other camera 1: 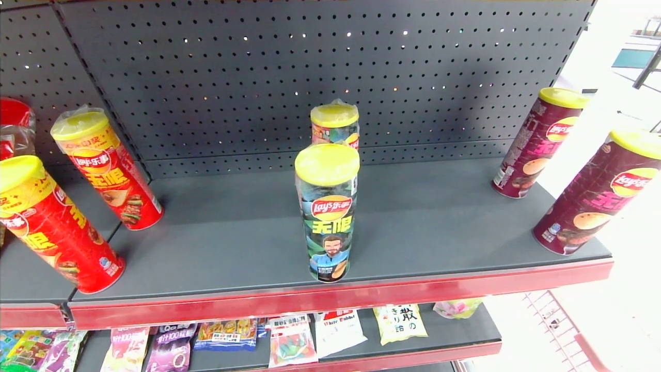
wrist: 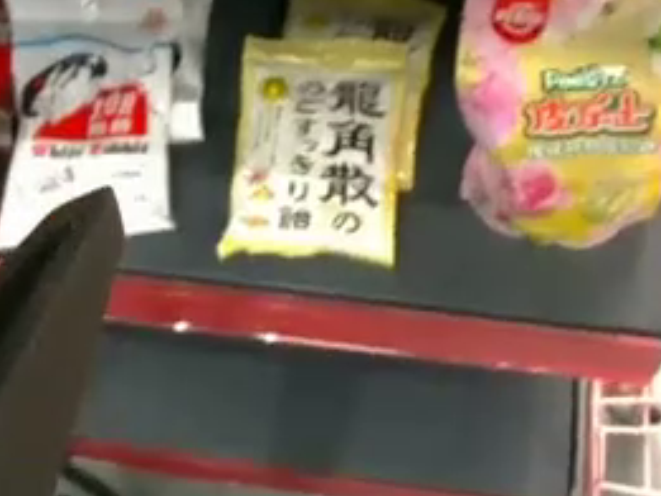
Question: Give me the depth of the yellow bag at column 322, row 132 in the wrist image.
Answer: 66.6 centimeters

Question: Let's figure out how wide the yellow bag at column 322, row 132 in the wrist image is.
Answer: 12.9 centimeters

